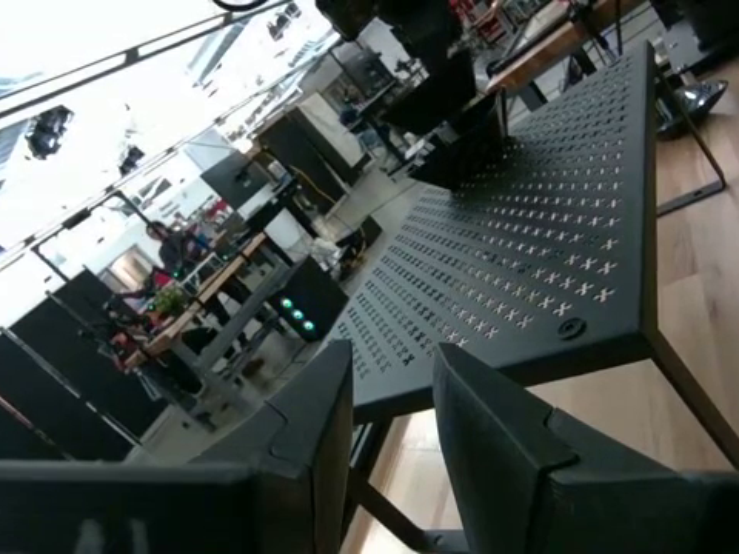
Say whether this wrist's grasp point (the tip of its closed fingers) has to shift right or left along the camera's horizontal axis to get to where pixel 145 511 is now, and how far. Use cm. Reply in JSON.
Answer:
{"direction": "left", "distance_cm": 2.3}

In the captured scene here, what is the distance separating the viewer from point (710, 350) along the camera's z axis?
299 millimetres

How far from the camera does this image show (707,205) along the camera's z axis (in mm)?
399

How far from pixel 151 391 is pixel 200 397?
0.43 m

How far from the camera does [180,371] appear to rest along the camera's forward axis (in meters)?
3.47

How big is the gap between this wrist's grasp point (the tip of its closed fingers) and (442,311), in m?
0.16

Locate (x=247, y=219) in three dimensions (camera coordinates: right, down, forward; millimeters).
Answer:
(-849, -398, 3426)

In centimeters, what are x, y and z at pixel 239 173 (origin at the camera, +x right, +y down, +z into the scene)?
(-91.0, -72.3, 345.5)

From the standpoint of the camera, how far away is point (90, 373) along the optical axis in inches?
135.51

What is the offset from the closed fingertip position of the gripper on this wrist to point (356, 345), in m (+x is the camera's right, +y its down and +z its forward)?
(-0.016, 0.024, 0.210)

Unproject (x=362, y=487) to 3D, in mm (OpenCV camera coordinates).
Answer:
(-6, 163, 385)

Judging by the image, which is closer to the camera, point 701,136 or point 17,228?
point 701,136

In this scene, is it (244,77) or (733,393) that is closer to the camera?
(733,393)

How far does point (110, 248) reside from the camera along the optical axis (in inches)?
132.15

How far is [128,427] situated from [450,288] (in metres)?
3.83

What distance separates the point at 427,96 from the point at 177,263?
3.24 m

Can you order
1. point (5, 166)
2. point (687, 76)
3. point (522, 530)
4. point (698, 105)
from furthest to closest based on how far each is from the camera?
point (5, 166), point (687, 76), point (698, 105), point (522, 530)

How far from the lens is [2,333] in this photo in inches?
126.98

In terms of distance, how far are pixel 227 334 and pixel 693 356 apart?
330.1 cm

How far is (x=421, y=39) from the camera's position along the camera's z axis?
433 mm

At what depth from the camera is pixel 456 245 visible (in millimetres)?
326

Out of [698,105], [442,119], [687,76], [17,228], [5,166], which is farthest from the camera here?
[17,228]

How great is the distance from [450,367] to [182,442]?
382.9cm

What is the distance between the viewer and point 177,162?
339.4 centimetres

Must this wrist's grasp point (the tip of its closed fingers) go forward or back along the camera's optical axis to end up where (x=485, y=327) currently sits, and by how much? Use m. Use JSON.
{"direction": "forward", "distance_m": 0.113}

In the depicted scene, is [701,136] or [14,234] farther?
[14,234]

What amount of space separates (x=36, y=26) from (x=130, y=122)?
3.845 ft
